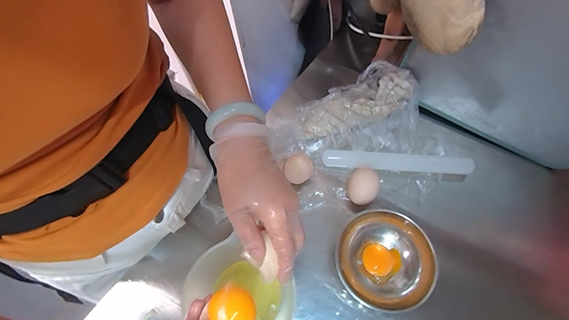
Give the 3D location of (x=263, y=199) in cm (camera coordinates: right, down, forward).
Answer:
(-1.9, 3.6, 26.2)

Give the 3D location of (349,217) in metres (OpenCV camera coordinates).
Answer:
(0.096, 0.084, 0.427)

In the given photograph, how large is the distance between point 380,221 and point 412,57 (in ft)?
0.807

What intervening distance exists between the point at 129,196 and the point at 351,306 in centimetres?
29.7

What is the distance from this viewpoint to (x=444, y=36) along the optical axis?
0.308 metres

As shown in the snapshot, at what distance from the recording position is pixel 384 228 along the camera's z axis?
37.2cm

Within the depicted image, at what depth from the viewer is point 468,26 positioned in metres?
0.293

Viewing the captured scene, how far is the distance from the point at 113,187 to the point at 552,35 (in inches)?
18.56

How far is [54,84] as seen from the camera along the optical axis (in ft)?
0.570

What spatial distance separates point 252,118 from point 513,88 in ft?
1.146

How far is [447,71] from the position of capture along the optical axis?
0.418m

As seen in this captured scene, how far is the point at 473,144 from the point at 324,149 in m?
0.259

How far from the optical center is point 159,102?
1.001ft

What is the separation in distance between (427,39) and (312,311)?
354 millimetres

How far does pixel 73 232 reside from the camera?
266 mm

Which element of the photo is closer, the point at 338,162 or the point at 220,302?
the point at 220,302

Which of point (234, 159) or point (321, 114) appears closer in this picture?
point (234, 159)

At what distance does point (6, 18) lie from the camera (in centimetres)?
14.4

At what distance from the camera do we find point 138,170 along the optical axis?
0.946 ft

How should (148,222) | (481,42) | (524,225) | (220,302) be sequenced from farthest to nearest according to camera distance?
(524,225), (481,42), (148,222), (220,302)

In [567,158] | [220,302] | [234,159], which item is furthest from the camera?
[567,158]

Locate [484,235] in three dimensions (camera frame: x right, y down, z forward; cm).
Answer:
(44.4, 16.7, 64.7)
